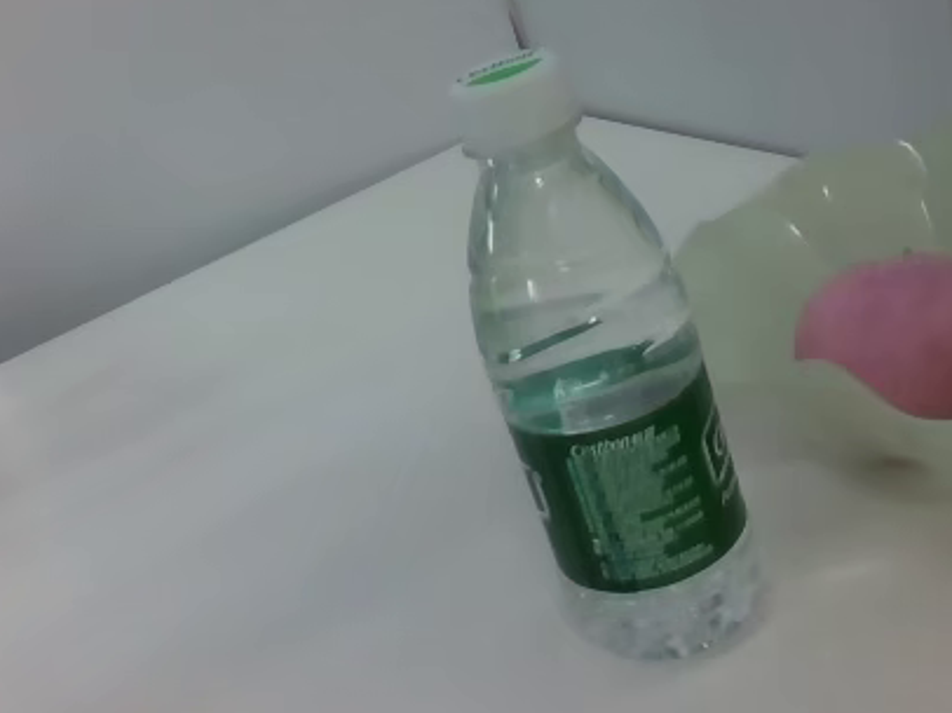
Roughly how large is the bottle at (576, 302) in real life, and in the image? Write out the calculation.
Actual size ~ 18.0 cm
Edges: (502, 59), (683, 654)
Apparent size = sqrt((683 - 502)**2 + (654 - 59)**2) = 622 px
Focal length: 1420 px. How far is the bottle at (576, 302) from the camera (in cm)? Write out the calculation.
Distance = focal length * actual size / apparent size = 1420 * 18.0 / 622 = 41.1 cm
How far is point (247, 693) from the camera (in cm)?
47.1
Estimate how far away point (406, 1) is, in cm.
92.4
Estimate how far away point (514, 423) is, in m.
0.400
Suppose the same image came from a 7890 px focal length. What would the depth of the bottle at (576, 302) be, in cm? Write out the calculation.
Distance = focal length * actual size / apparent size = 7890 * 18.0 / 622 = 228.3 cm
